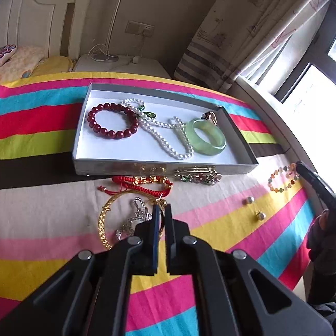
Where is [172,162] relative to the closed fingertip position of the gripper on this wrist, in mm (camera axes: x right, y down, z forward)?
(11, -43, 55)

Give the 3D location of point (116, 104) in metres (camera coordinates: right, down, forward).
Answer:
(-0.084, -0.105, 0.237)

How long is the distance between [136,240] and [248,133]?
16.37 inches

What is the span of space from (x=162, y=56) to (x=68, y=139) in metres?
1.019

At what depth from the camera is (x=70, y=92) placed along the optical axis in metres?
0.239

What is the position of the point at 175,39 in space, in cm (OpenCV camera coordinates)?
(5.9, -85.4, 80.2)

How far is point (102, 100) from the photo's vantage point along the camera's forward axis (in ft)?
0.801

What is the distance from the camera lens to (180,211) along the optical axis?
18.8 cm

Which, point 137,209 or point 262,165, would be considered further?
point 262,165

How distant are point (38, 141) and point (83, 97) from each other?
0.122 m

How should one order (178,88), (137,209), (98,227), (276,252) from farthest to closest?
(178,88) → (276,252) → (137,209) → (98,227)

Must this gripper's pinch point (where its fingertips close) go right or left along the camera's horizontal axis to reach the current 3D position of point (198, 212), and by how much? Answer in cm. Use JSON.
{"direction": "right", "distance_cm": 4.4}

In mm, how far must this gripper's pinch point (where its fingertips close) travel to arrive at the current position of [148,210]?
46

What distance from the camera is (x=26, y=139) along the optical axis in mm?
157

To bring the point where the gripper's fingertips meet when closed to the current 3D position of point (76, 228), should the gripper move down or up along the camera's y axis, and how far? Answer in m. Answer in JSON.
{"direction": "down", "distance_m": 0.024}

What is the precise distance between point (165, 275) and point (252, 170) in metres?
0.234

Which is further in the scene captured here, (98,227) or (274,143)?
(274,143)

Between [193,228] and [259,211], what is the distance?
14.0cm

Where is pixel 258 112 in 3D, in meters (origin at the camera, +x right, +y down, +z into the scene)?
(0.364, -0.223, 0.538)

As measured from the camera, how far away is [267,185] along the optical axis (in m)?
0.276

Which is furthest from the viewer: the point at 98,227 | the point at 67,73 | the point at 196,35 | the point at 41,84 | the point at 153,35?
the point at 153,35

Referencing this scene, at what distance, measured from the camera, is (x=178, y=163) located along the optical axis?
18.9cm

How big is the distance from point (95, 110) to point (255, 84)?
790mm

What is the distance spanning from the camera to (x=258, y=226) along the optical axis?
0.718 ft

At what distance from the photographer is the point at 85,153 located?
179mm

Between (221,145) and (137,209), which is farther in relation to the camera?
(221,145)

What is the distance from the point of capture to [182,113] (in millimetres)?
309
